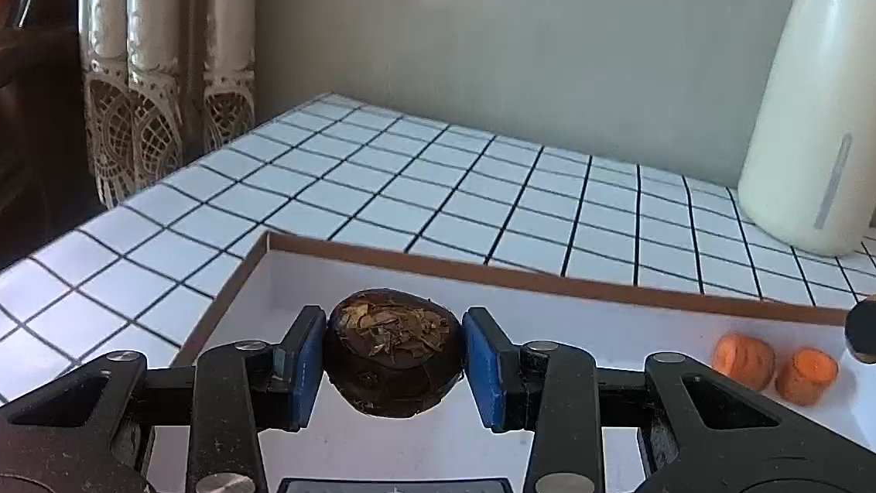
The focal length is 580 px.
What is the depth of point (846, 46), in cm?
33.3
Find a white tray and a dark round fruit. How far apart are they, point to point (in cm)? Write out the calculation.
White tray: at (256, 305), depth ≈ 25.4 cm
Dark round fruit: at (394, 350), depth ≈ 12.5 cm
Offset across the image ≈ 6.6 cm
Depth offset = 25.4 - 12.5 = 12.9 cm
Total distance = sqrt(offset across the image^2 + depth offset^2) = sqrt(6.6^2 + 12.9^2) = 14.5 cm
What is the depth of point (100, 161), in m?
0.612
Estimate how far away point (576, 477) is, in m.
0.063
